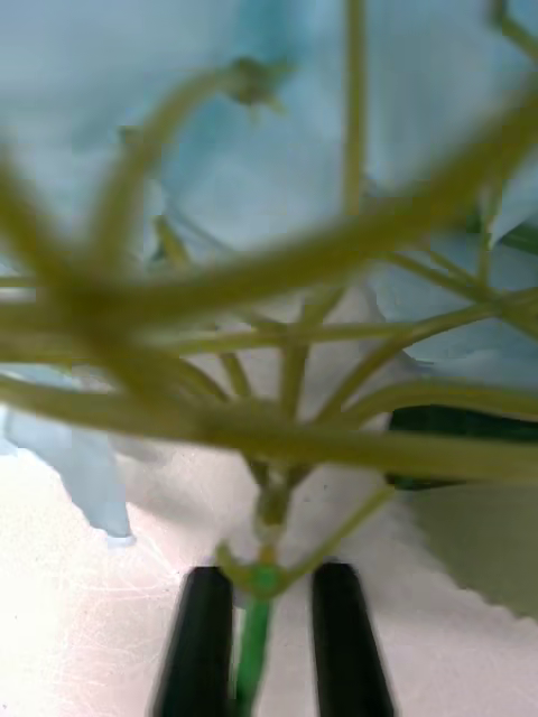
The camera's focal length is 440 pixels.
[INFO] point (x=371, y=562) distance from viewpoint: 99 mm
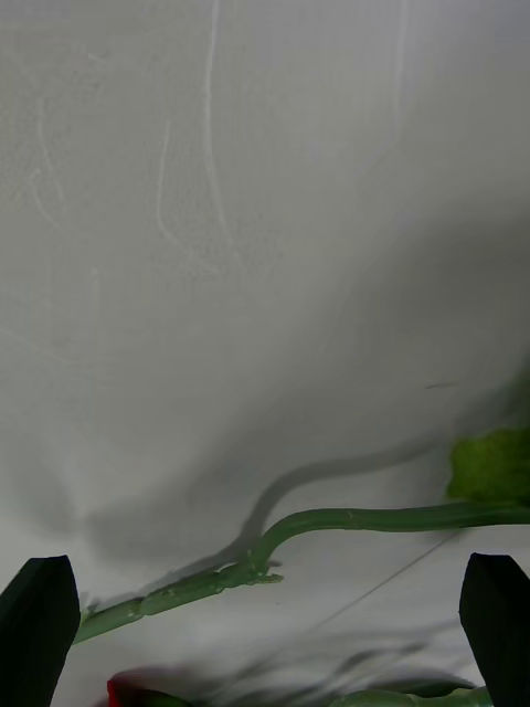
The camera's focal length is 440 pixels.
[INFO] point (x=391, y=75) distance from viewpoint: 62 mm
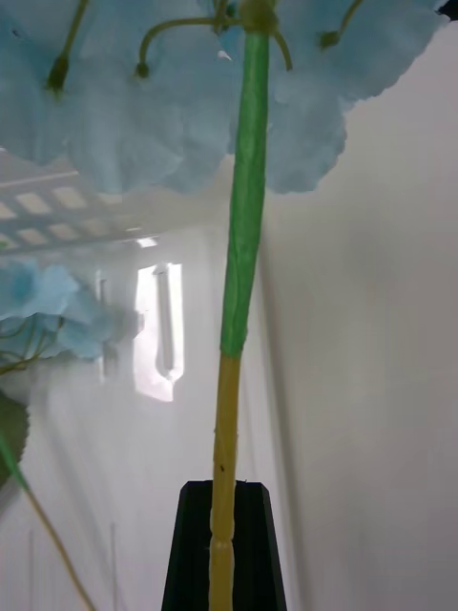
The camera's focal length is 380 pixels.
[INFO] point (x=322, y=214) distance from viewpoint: 294 mm
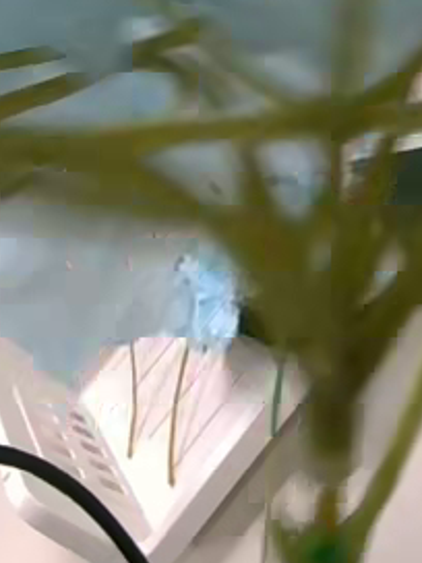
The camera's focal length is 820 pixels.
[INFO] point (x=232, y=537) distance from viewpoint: 543 mm
